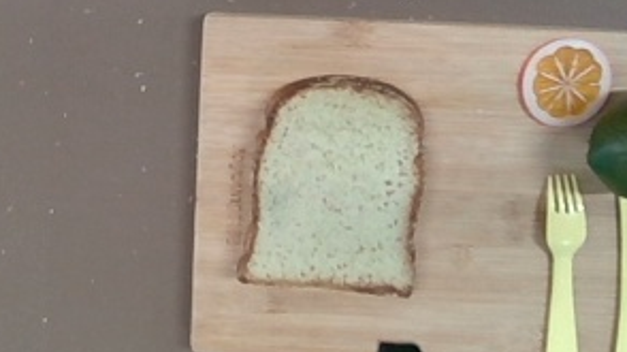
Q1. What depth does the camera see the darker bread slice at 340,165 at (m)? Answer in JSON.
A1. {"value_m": 0.538}

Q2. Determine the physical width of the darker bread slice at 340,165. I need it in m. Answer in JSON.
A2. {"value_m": 0.107}

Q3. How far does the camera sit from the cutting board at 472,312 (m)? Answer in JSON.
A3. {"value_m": 0.558}

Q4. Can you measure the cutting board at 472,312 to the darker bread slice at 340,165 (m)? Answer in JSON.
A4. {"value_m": 0.141}

